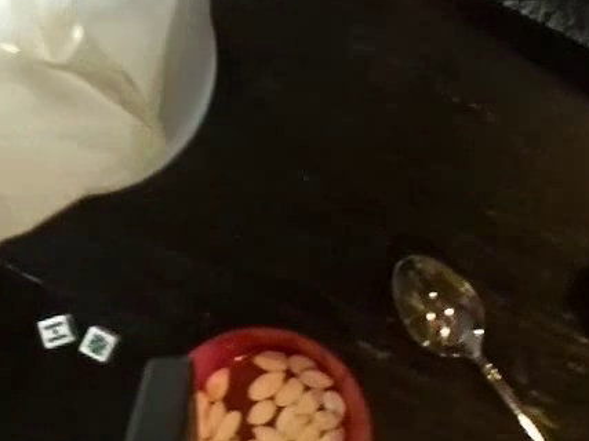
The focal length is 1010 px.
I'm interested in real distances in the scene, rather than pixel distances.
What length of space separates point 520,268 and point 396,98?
123 millimetres

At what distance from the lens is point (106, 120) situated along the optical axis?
1.004 feet

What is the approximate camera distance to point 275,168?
602 mm

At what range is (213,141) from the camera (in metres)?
0.61

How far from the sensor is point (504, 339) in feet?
1.93

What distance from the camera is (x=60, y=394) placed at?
0.60m

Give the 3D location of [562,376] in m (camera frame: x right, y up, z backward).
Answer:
(0.155, -0.091, -0.586)

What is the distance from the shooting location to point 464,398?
58.8cm

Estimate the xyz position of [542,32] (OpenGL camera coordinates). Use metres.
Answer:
(0.145, 0.109, -0.600)

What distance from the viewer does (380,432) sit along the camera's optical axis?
589 mm

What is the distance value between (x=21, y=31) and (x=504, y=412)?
1.324 feet

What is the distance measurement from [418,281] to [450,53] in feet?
0.45

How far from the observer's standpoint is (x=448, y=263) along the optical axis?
594 millimetres

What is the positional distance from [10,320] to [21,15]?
0.37 meters

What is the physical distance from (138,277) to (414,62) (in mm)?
207

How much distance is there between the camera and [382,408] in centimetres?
59.0

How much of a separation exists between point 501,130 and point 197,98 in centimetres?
17.8

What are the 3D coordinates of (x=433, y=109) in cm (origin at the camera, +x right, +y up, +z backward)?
(8.2, 6.5, -60.0)
